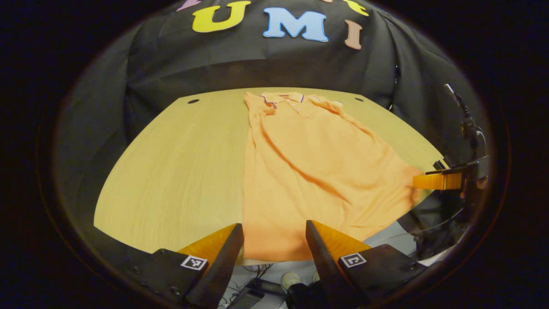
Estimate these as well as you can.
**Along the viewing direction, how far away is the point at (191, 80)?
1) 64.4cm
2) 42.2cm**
1

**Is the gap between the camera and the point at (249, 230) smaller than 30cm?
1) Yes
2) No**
1

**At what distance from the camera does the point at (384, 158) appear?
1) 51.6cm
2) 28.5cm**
2

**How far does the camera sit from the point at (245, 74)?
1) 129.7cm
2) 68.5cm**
2

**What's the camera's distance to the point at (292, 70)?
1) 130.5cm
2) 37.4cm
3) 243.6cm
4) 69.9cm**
4

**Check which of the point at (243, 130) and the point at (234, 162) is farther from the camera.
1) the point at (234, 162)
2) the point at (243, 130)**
2

